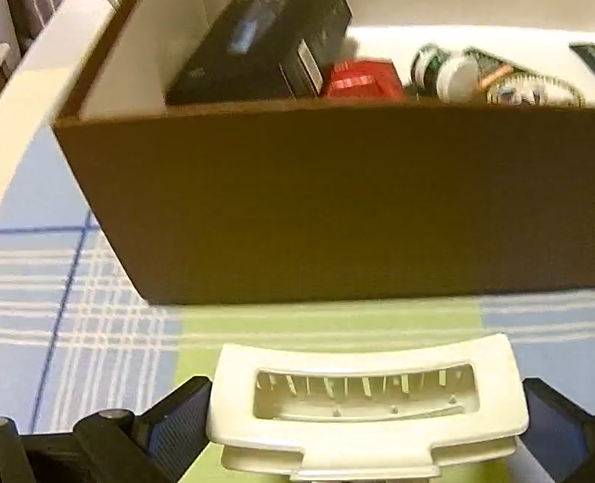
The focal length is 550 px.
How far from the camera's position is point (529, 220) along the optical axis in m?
0.214

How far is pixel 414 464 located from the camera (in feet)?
0.382

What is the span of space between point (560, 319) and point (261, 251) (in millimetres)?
150

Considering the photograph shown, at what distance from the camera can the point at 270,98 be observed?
291 millimetres

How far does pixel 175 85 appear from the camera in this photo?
1.019 ft

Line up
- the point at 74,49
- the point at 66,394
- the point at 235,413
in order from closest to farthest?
the point at 235,413, the point at 66,394, the point at 74,49

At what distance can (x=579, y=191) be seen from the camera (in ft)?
0.647

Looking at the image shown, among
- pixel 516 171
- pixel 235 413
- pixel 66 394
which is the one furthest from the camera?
pixel 66 394

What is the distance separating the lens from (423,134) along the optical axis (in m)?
0.179

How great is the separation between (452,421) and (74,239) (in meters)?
0.259

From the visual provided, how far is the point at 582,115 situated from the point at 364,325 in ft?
0.462

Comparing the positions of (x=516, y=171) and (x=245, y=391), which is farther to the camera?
(x=516, y=171)

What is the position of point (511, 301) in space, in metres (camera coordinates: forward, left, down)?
(0.259, -0.106, 0.030)

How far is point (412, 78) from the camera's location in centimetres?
34.5

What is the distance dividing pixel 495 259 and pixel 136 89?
0.191m

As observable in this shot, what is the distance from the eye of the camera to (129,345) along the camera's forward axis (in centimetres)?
26.5

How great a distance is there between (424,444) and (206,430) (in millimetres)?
50

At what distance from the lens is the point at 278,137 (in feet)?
0.601

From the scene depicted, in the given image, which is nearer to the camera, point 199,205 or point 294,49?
point 199,205

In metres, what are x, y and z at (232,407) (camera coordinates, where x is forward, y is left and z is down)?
(0.125, 0.016, 0.038)

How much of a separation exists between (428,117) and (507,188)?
4.9 centimetres

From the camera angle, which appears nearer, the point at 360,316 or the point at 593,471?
the point at 593,471

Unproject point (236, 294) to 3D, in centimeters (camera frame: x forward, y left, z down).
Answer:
(26.5, 2.9, 2.5)
